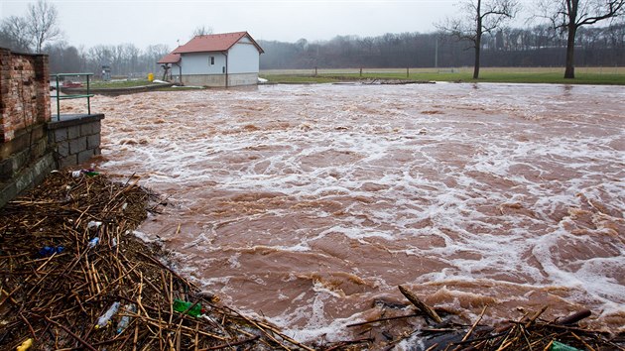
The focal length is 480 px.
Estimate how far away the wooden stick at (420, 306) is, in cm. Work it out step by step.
Endpoints: (397, 287), (442, 321)
Real size ≈ 44.0 cm
Size in pixels = √((442 − 397)² + (321 − 287)²) = 56 px
Depth = focal length × real size ÷ size in pixels = 480 × 44.0 ÷ 56 = 377.1 cm
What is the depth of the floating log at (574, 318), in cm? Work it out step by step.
Endpoints: (558, 324), (591, 311)
Real size ≈ 25.9 cm
Size in pixels = √((591 − 558)² + (324 − 311)²) = 35 px
Depth = focal length × real size ÷ size in pixels = 480 × 25.9 ÷ 35 = 355.2 cm
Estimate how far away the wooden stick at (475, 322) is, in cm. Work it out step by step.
Endpoints: (487, 305), (462, 341)
Real size ≈ 31.2 cm
Size in pixels = √((487 − 462)² + (341 − 305)²) = 44 px
Depth = focal length × real size ÷ size in pixels = 480 × 31.2 ÷ 44 = 340.4 cm
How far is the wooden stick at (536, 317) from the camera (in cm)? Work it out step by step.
Endpoints: (524, 325), (547, 308)
Real size ≈ 20.2 cm
Size in pixels = √((547 − 524)² + (325 − 308)²) = 29 px
Depth = focal length × real size ÷ size in pixels = 480 × 20.2 ÷ 29 = 334.3 cm
